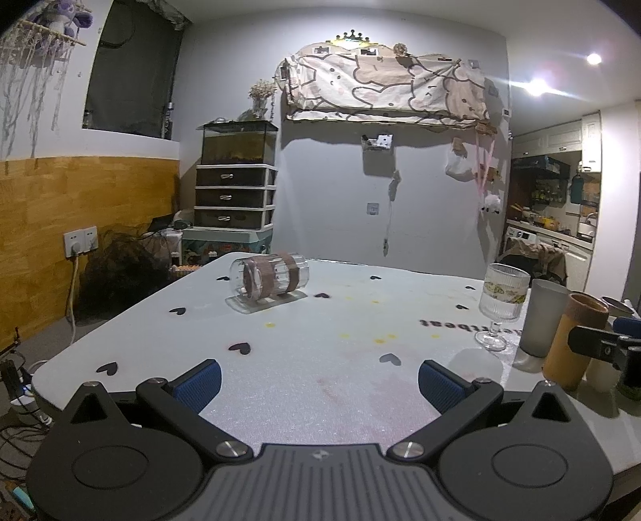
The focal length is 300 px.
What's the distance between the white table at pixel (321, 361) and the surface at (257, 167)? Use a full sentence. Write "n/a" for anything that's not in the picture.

Measured in 3D, the distance from the white table at pixel (321, 361) to the surface at (257, 167) is 97.5 cm.

